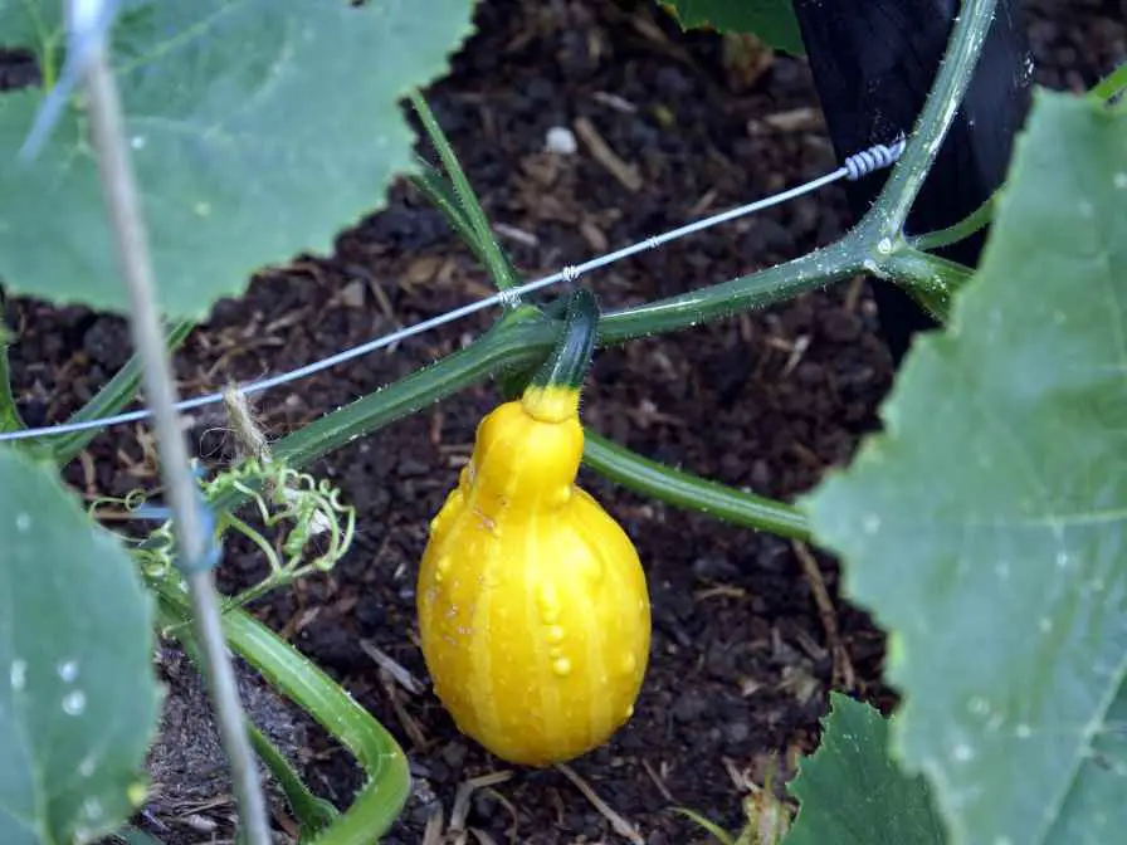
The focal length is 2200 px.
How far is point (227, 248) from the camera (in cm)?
48.6
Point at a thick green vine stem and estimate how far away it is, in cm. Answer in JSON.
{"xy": [689, 489], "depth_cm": 64.4}
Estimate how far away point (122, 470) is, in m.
0.751
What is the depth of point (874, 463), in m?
0.457
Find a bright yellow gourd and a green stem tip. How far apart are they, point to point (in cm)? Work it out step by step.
Bright yellow gourd: pixel (535, 582), depth ≈ 61.5 cm
Green stem tip: pixel (565, 364), depth ≈ 60.0 cm
Gap across the image ≈ 6.1 cm
Depth gap = 61.5 − 60.0 = 1.5 cm
Distance = √(gap across the image² + depth gap²) = √(6.1² + 1.5²) = 6.3 cm
